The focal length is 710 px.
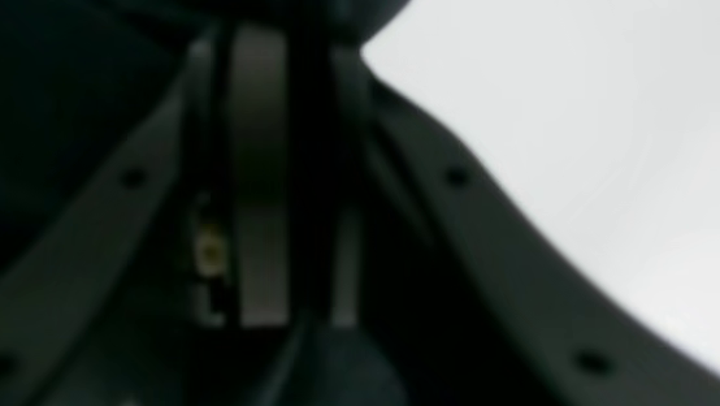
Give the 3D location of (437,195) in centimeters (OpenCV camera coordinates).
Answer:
(0.8, -0.1, 8.0)

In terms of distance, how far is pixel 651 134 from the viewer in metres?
0.261

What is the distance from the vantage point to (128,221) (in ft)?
0.246

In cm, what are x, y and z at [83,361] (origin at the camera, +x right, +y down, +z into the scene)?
(-2.4, 1.3, 6.1)

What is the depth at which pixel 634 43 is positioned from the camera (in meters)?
0.260

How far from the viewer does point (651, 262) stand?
0.855ft

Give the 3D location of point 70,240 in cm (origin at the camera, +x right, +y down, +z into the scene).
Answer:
(-3.0, 0.4, 7.2)

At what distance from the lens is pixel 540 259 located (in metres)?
0.072

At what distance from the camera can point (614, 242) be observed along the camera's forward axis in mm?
259

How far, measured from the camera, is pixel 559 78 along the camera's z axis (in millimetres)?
258

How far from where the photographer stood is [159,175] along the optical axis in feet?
0.270

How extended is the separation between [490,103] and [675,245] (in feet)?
0.262

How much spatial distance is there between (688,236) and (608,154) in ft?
0.127

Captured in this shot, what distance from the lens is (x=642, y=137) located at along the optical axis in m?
0.261
